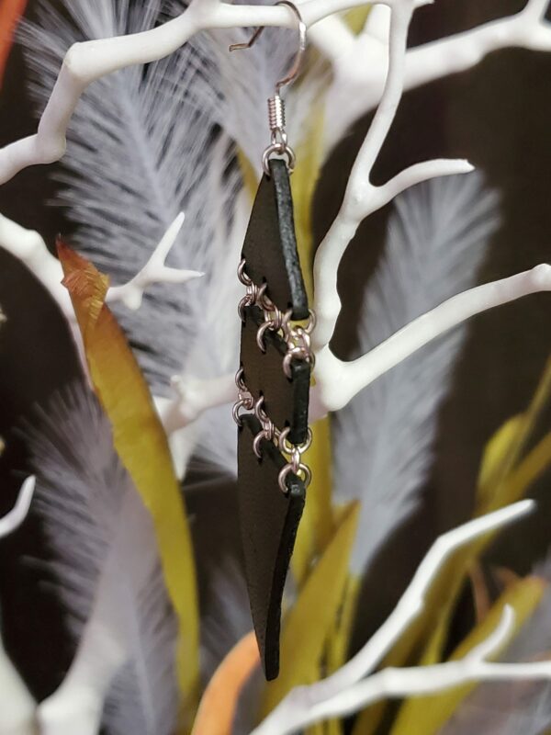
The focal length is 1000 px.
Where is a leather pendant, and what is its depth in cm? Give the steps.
Pixel: (271, 406)
Edge pixels: (267, 678), (275, 160)
Size in the image = √((275 - 267)² + (678 - 160)²) = 518 px
Actual size ≈ 6.4 cm
Depth = focal length · actual size / size in the image = 1000 · 6.4 / 518 = 12.4 cm
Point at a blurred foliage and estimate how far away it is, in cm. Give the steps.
Pixel: (139, 453)
Edge pixels: (65, 247), (190, 721)
Size in the image = √((190 - 65)² + (721 - 247)²) = 490 px
Actual size ≈ 8.6 cm
Depth = focal length · actual size / size in the image = 1000 · 8.6 / 490 = 17.6 cm
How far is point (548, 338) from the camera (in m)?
0.191
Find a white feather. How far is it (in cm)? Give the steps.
Pixel: (422, 380)
Edge pixels: (356, 571), (453, 176)
Size in the image = √((453 - 356)² + (571 - 176)²) = 407 px
Actual size ≈ 7.8 cm
Depth = focal length · actual size / size in the image = 1000 · 7.8 / 407 = 19.2 cm
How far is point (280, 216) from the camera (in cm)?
11.8
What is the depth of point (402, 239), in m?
0.184
